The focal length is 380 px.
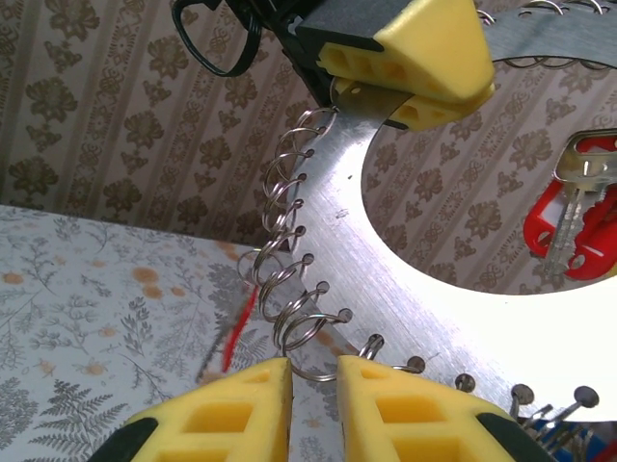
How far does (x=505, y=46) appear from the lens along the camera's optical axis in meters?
0.133

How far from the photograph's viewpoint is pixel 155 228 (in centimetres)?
79.0

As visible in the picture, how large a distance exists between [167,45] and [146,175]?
0.239m

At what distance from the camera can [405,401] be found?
0.071 m

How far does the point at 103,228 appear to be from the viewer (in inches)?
24.63

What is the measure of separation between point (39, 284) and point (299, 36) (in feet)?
1.571

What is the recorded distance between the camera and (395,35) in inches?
4.72

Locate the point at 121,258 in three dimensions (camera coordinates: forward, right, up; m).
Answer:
(0.582, -0.294, -0.043)

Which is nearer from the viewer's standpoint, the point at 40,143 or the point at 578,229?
the point at 578,229

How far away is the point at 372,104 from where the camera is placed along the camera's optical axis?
5.65 inches

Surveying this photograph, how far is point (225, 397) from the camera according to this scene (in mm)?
71

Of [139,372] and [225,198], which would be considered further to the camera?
[225,198]

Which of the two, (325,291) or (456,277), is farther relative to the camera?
(456,277)

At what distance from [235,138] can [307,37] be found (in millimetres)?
658

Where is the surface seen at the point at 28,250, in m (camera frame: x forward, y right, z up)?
(0.500, -0.380, -0.027)

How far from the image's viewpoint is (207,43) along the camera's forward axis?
65.5 cm

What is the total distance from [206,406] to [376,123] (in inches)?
4.23

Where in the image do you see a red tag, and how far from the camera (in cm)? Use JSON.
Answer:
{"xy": [600, 243], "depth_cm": 12.3}
